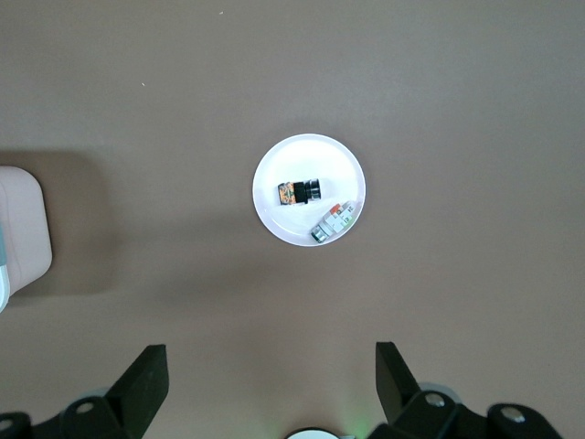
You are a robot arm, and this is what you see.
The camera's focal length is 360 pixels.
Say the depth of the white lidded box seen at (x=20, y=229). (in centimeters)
52.8 cm

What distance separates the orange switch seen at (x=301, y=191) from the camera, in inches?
22.3 in

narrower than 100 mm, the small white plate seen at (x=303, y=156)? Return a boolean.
false

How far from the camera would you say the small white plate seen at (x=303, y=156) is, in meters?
0.582 m

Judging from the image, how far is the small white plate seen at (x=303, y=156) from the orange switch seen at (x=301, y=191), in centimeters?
6.1 cm

